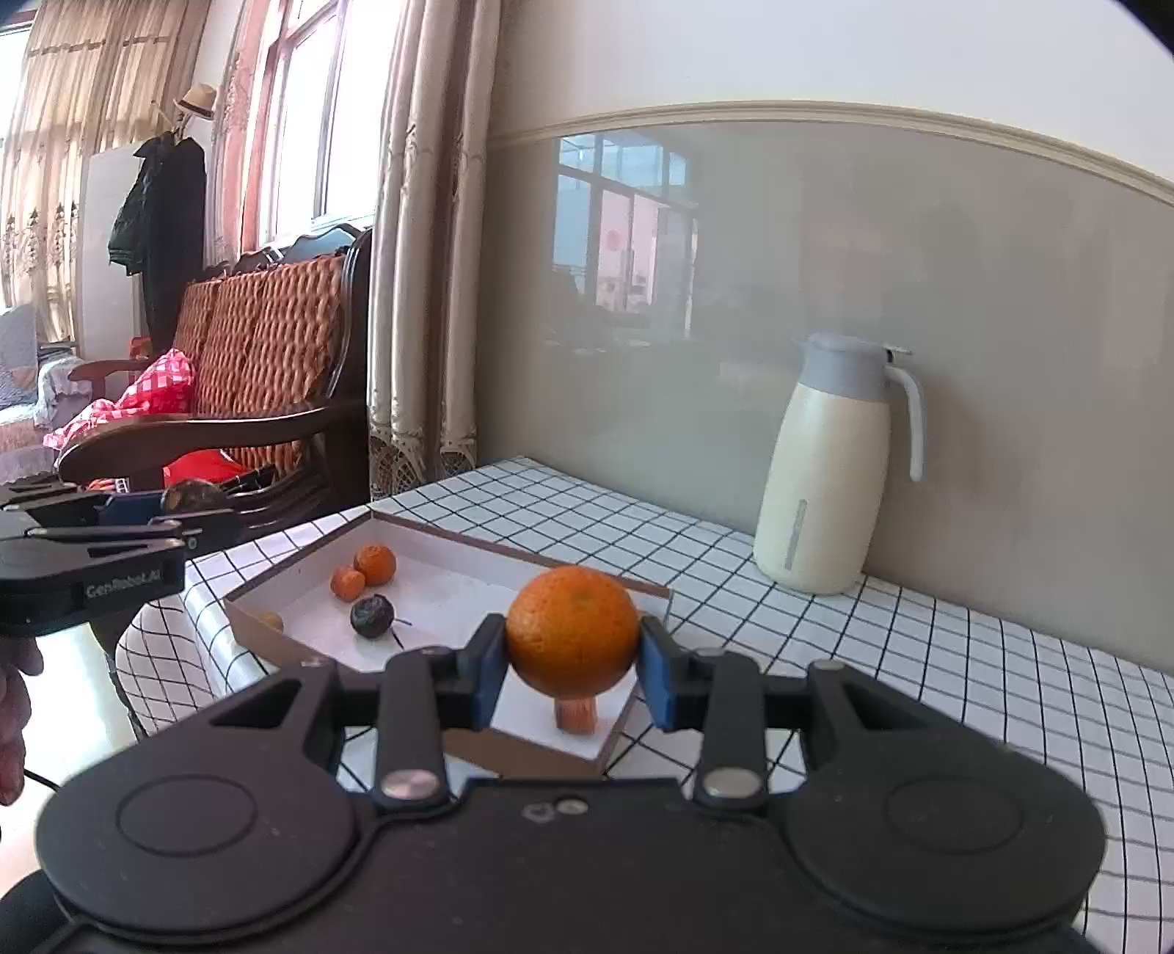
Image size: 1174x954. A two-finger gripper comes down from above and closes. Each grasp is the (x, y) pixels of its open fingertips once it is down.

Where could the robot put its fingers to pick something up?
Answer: [[339, 632], [406, 619]]

